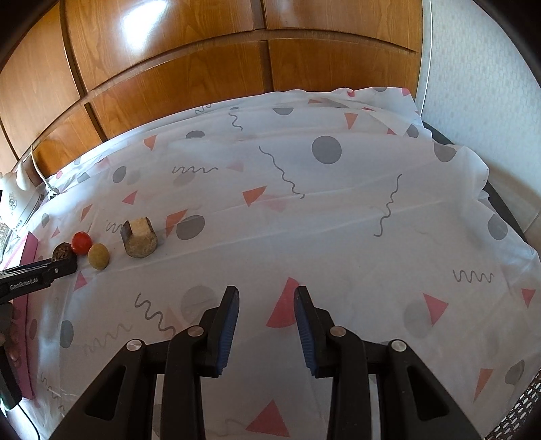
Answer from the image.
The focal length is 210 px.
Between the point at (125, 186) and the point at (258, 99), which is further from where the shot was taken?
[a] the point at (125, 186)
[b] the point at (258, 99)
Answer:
b
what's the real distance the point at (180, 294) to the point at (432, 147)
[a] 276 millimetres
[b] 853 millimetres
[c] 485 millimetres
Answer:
a
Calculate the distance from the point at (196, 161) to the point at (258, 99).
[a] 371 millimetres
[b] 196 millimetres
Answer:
b
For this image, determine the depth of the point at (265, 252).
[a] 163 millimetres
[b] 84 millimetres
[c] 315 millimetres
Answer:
a
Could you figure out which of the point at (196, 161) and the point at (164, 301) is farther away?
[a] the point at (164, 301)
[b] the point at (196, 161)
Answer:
b
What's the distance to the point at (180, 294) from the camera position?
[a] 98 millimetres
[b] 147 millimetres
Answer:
b
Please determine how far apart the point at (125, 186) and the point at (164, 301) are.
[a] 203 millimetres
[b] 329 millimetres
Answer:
a
